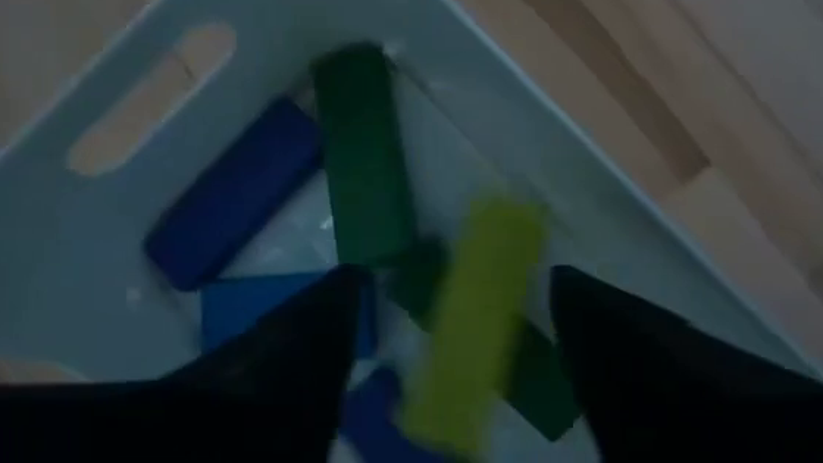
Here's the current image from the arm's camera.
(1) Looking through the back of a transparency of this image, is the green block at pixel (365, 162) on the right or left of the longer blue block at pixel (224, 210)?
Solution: Left.
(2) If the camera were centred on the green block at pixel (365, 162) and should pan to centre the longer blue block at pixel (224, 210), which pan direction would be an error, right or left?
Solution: Right.
